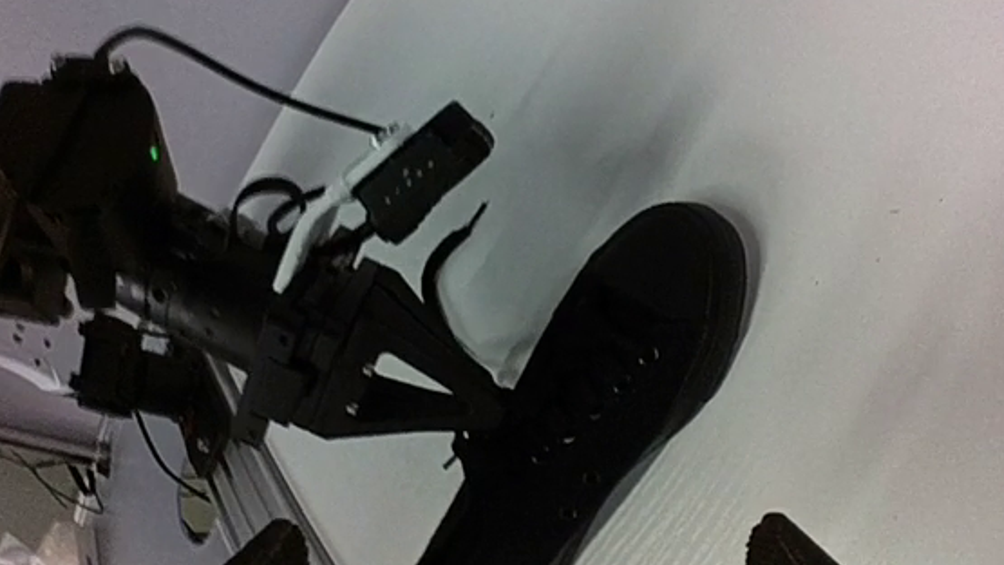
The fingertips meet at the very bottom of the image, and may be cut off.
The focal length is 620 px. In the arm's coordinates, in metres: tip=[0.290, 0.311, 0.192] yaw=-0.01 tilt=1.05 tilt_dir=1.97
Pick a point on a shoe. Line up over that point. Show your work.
Shoe: at (637, 344)
Spot straight below the gripper: (793, 513)
Error right in the picture ≈ -0.049 m
Error up in the picture ≈ 0.079 m
Picture right, in the arm's axes = (cos(yaw), sin(yaw)) = (cos(-0.01), sin(-0.01)) = (1.000, -0.010)
Picture up, in the arm's axes = (-sin(yaw), cos(yaw)) = (0.010, 1.000)
Move = error right × picture right + error up × picture up = -0.049 × (1.000, -0.010) + 0.079 × (0.010, 1.000) = (-0.048, 0.079) m
Target = tip + move = (0.290, 0.311) + (-0.048, 0.079) = (0.242, 0.390) m
Distance to move = √((-0.048)² + 0.079²) = 0.092 m
Lined up already (within 0.02 m)? 0.092 ≥ 0.02, so no
